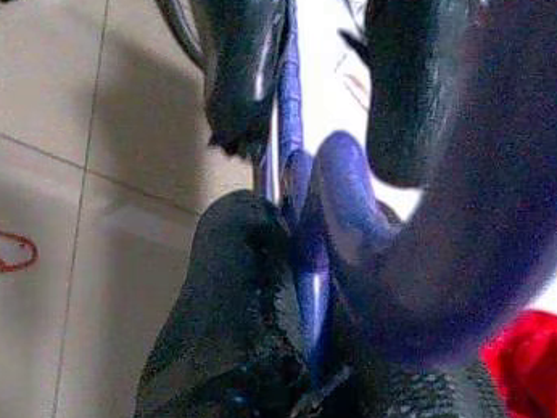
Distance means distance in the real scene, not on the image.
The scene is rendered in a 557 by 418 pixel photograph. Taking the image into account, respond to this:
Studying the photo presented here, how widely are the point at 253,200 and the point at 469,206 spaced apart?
0.153ft

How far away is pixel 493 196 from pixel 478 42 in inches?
0.47

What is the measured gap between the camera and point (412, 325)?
0.186 feet

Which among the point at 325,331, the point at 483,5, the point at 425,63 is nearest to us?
the point at 483,5

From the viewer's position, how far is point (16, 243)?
996 mm

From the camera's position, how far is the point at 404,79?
0.119m

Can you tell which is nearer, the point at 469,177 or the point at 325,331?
the point at 469,177

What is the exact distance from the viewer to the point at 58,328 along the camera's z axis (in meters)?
0.996

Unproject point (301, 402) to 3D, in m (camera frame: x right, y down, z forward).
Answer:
(0.002, 0.018, 0.063)

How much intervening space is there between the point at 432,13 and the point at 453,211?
0.236ft

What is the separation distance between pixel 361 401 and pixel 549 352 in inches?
13.37

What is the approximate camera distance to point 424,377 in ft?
0.208

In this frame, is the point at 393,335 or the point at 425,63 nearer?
the point at 393,335

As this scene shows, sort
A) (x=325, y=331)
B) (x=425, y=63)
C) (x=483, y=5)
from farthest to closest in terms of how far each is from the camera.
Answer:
(x=425, y=63) > (x=325, y=331) > (x=483, y=5)

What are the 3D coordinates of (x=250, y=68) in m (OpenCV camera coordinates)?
(-0.005, -0.022, 0.102)

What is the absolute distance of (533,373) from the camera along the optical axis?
364 millimetres

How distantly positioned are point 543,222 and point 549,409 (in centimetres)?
32.1

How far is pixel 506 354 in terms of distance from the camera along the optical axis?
0.386 metres

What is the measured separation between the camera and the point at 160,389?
0.063 m

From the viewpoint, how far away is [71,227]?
1.080 meters

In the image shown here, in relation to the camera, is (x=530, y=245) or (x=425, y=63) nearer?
(x=530, y=245)

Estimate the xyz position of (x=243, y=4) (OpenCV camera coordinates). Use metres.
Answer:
(-0.006, -0.032, 0.100)
